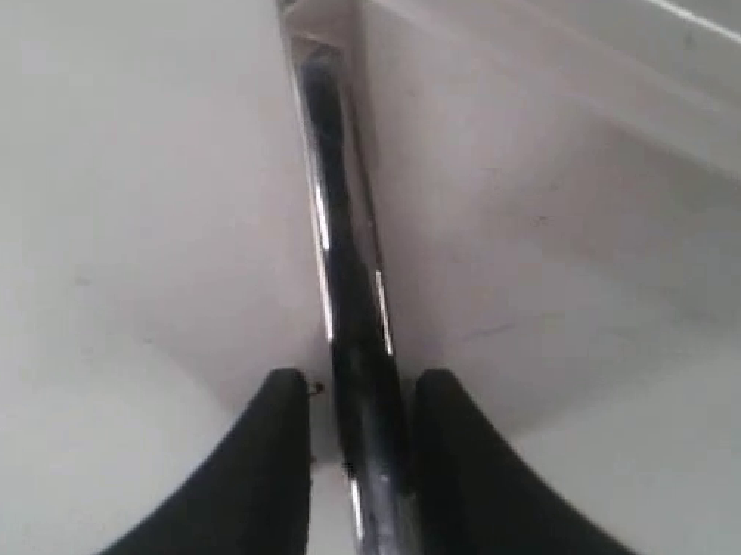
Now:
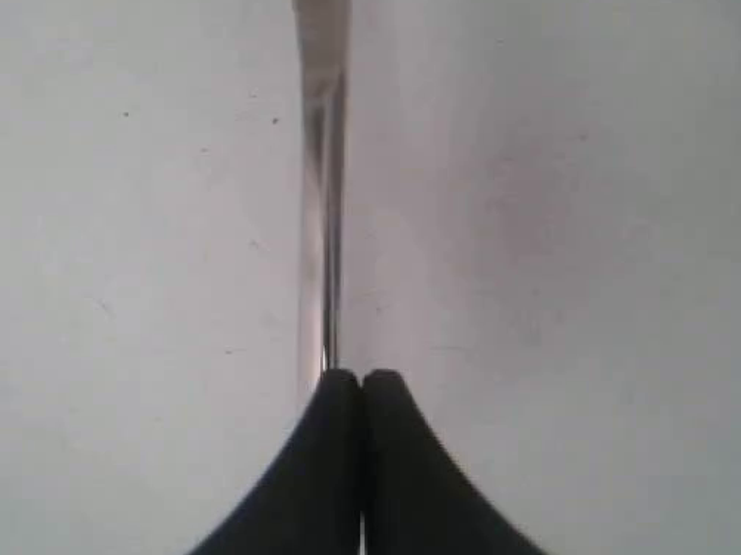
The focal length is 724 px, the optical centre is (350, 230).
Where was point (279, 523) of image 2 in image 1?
on the gripper
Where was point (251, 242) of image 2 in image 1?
out of view
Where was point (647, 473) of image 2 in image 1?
out of view
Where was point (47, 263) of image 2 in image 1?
out of view
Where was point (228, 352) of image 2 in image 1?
out of view
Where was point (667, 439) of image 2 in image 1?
out of view
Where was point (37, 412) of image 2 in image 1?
out of view
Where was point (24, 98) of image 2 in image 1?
out of view
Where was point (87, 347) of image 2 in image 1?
out of view
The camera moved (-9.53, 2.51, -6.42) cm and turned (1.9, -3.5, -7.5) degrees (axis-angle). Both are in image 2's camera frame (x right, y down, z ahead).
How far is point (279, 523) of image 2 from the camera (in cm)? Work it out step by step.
Same point in image 1: it moves with the camera, so can't triangulate
Depth by eye ≈ 7.5 cm
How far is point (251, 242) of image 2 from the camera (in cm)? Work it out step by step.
Same point in image 1: out of view, so can't triangulate
Depth by eye ≈ 19.6 cm
